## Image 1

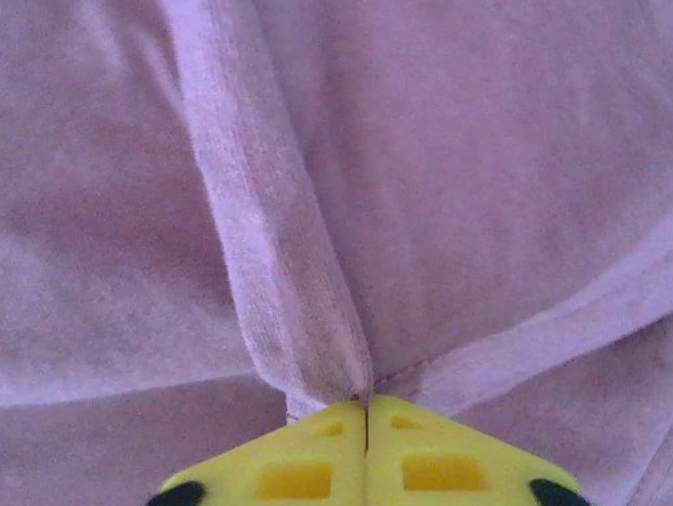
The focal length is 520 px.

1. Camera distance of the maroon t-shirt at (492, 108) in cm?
11.3
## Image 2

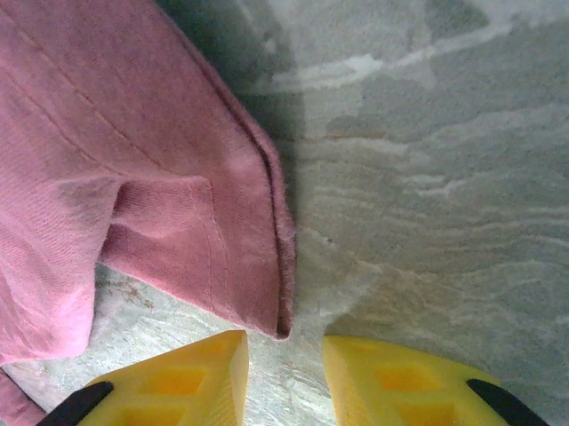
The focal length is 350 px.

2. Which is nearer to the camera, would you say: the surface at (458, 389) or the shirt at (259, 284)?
surface at (458, 389)
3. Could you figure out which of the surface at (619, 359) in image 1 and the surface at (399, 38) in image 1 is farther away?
surface at (619, 359) in image 1
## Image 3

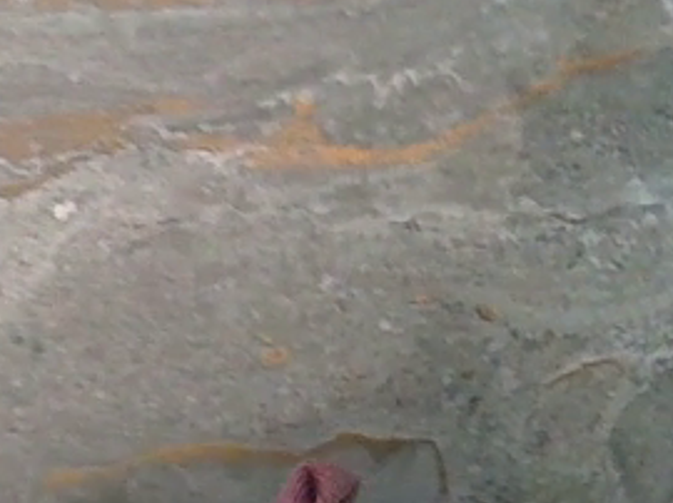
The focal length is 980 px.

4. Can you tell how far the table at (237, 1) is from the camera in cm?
14.3
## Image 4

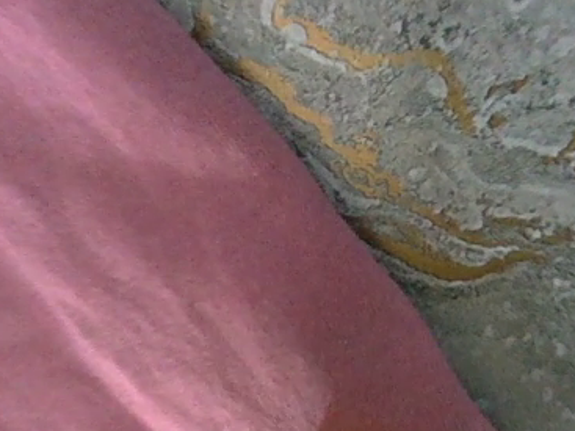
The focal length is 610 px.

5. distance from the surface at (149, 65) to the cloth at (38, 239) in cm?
3.4
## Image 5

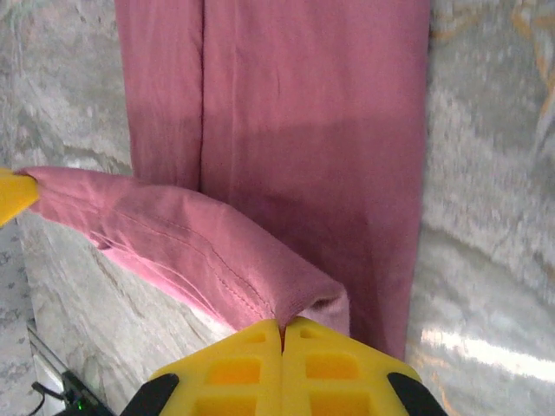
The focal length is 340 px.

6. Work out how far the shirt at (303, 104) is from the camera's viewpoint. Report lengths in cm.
16.2
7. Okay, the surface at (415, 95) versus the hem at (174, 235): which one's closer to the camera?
surface at (415, 95)
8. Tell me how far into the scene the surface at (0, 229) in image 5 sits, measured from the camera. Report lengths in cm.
61.3
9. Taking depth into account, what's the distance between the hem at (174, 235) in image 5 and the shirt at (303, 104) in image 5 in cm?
8.6
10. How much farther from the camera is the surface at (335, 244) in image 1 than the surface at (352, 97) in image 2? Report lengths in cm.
5.5
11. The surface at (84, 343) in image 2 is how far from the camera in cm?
15.9
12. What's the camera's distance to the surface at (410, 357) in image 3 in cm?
14.3
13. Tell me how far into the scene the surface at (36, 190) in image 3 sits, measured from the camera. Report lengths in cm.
15.6
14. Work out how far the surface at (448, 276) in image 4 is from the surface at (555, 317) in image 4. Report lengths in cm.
1.5
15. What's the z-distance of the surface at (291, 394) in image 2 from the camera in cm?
11.1
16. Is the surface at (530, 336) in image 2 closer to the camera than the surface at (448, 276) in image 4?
Yes
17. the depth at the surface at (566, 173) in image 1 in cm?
11.9
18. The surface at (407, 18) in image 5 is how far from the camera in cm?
12.8
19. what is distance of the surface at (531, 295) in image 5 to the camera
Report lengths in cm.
12.0
